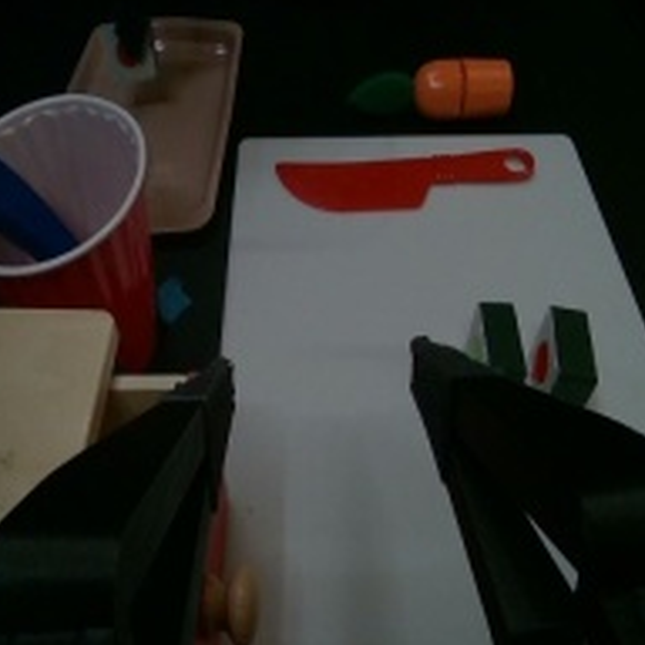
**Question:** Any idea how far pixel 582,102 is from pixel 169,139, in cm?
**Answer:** Straight line: 35.3 centimeters.

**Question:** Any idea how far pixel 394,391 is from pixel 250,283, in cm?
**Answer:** Straight line: 10.9 centimeters.

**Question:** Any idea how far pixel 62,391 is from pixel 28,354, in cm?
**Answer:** Straight line: 2.0 centimeters.

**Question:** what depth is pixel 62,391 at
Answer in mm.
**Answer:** Approximately 184 millimeters.

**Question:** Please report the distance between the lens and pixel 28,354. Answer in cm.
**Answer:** 19.0 centimeters.

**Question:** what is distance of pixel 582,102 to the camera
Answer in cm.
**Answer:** It's 44.6 centimeters away.

